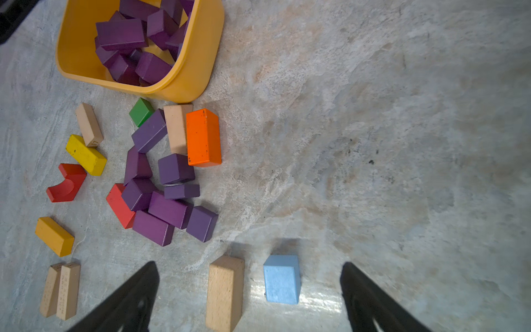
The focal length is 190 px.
A vertical partition drawn in the image halfway between the red block at (117,204) and the tan bar splits the picture in two. Which part holds the tan bar: left or right?
Answer: Right.
To set a block down between the tan bar and the red block at (117,204) in the image, which side of the tan bar should it go on, right or left?
Answer: Left.
